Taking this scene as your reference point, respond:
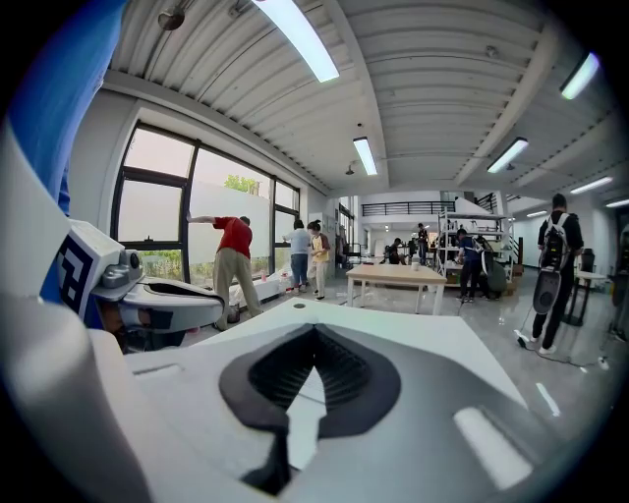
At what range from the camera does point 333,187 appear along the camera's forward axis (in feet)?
14.404

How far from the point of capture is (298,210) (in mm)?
3766

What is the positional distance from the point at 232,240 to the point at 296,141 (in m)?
2.009

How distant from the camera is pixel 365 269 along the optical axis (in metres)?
1.750

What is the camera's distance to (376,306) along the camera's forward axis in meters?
2.383

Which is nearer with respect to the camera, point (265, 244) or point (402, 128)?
point (402, 128)

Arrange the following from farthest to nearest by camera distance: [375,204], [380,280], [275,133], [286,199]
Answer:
[375,204]
[286,199]
[275,133]
[380,280]

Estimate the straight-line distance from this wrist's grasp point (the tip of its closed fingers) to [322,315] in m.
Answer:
0.524

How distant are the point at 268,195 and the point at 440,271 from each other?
4483 millimetres

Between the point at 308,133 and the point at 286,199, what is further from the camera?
the point at 286,199

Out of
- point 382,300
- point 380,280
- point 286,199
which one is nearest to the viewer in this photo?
point 380,280

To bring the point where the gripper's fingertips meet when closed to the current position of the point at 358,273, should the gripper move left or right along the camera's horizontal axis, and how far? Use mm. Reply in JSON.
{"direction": "right", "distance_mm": 463}

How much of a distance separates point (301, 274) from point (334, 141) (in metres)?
2.599

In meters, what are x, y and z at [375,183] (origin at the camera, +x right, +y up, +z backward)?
(1.735, 1.937, -3.867)

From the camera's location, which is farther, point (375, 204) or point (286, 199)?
point (375, 204)

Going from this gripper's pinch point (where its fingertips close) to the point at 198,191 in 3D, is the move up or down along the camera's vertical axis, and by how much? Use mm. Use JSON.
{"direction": "up", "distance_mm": 900}

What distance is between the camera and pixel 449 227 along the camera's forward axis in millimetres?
2847

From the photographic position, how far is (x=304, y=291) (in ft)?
10.298

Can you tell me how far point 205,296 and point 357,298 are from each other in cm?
290.1

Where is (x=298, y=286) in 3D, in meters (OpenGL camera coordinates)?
(-0.357, -0.746, -3.010)

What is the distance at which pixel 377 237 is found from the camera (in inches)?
225.24

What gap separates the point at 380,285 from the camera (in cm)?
260.2

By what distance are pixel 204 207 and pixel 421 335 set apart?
2.593 m

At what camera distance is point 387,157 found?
2.520 meters

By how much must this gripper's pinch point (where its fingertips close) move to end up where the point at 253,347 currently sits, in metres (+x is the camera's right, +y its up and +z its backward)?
(-0.173, -0.227, -0.258)

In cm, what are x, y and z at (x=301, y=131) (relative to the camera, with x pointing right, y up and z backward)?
(-22.5, 188.3, -195.5)

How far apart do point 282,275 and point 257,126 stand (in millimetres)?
2579
